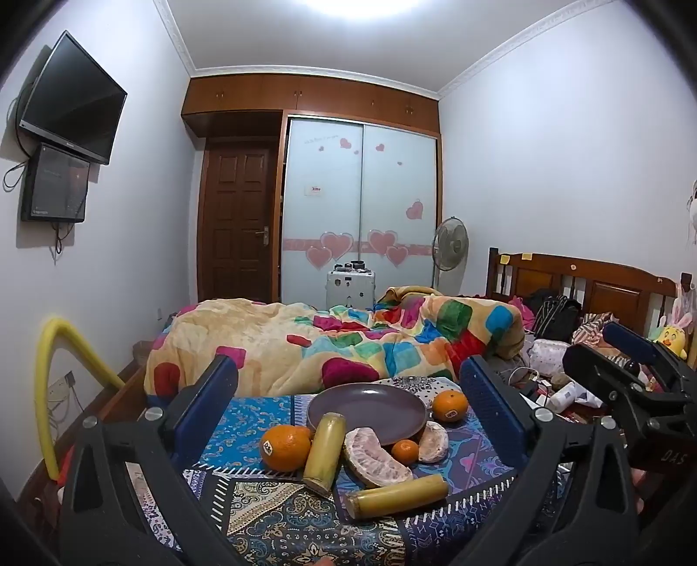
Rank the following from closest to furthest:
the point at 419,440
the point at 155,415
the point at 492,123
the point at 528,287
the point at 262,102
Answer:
1. the point at 155,415
2. the point at 419,440
3. the point at 528,287
4. the point at 492,123
5. the point at 262,102

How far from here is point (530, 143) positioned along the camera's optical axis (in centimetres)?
127.5

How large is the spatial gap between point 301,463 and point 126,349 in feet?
5.574

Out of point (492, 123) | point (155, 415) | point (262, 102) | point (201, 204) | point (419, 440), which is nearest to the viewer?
point (155, 415)

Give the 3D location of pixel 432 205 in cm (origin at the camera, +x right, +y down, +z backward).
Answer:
(80.2, -73.0, -244.1)

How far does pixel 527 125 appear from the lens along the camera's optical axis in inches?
49.85

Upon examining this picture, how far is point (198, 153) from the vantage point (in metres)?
2.401

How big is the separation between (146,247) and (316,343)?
1.700 m

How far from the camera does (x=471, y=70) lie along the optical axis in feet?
5.380

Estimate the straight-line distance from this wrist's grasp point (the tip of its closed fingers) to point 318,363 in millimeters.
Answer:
565

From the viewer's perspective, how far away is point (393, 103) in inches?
86.35

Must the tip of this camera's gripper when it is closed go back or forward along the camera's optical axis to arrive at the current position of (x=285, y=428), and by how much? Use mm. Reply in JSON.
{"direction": "forward", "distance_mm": 171}

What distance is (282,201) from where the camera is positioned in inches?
85.44

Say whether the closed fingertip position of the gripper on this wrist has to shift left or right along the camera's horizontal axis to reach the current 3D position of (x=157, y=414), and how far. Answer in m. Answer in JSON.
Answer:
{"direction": "left", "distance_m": 0.065}

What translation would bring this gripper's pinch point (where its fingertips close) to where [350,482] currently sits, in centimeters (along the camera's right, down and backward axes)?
(0.1, 21.1, -12.8)

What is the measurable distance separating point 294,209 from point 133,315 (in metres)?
1.557

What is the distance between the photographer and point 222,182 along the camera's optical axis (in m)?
2.535

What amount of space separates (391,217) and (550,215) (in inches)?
55.77

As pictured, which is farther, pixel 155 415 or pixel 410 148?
pixel 410 148

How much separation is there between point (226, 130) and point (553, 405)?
3242 mm

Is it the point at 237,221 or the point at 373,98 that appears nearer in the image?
the point at 373,98

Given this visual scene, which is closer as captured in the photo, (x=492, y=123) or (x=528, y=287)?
(x=528, y=287)

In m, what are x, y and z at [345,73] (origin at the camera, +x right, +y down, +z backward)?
(-0.037, -1.992, -2.007)

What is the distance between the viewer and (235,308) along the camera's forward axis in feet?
3.169

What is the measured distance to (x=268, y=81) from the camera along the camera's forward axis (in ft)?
6.240

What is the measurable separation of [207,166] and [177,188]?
0.547 m

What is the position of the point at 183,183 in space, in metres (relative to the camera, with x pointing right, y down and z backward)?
(-1.673, -0.979, -2.196)
